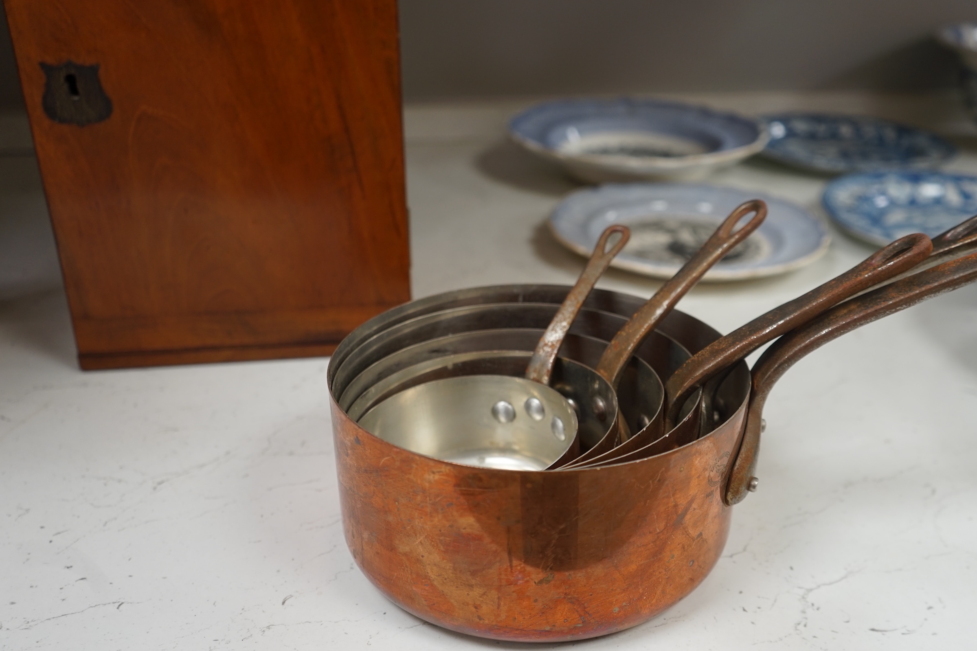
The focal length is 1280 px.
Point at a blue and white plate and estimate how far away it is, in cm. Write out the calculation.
Position in the image: (688, 228)
Edge pixels: (551, 215), (827, 242)
Span in pixels = sqrt((827 - 551)^2 + (242 - 215)^2) = 277 px
True span ≈ 19.2 cm
Distance from the camera = focal length * true span / span in pixels = 1280 * 19.2 / 277 = 88.7 cm
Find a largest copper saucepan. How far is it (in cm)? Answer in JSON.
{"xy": [604, 511], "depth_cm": 47.5}
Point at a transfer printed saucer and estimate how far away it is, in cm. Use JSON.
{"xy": [918, 202], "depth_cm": 97.3}
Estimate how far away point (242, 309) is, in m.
0.684
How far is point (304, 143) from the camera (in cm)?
64.7
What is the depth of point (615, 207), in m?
0.908
